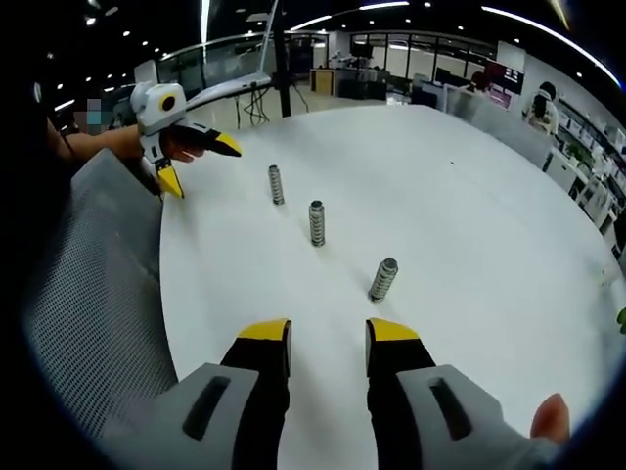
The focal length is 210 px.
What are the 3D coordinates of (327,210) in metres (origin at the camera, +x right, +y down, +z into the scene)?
(0.008, -0.031, 0.282)

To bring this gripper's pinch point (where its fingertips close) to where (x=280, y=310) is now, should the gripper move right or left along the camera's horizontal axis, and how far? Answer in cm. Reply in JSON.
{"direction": "left", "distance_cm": 4.3}

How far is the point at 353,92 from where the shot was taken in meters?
4.28

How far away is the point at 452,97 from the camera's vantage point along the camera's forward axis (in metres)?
1.45

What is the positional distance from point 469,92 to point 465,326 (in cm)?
219.9

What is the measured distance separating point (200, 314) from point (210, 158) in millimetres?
399

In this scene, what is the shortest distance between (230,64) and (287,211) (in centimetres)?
530.0

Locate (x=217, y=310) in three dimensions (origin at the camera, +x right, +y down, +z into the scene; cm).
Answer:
(-10.5, 7.9, 18.2)

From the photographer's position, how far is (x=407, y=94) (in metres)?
3.99

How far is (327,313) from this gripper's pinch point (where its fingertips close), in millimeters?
58

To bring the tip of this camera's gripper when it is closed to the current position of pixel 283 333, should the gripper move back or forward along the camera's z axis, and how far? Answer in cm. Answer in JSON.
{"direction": "back", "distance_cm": 3.4}

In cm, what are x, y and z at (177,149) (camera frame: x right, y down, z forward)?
(-23.8, -13.8, 26.4)

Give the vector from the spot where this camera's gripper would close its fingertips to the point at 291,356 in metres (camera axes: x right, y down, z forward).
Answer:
(-0.029, 0.044, 0.028)

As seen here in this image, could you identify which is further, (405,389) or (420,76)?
(420,76)

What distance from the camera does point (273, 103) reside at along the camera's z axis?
359.3 centimetres

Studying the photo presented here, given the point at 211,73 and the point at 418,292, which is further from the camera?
the point at 211,73

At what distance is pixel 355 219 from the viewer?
0.27 meters

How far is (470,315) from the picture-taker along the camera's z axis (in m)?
0.16

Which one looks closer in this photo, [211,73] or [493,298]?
[493,298]

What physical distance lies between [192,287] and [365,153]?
15.49 inches

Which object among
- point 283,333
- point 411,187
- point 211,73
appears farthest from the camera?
point 211,73

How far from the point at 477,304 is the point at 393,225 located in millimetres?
147

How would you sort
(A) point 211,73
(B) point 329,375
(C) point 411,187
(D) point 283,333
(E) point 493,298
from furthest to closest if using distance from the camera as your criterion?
(A) point 211,73
(C) point 411,187
(E) point 493,298
(B) point 329,375
(D) point 283,333

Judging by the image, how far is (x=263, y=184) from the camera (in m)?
0.33

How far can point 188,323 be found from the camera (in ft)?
0.55

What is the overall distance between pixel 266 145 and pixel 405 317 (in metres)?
0.46

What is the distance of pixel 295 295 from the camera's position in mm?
196
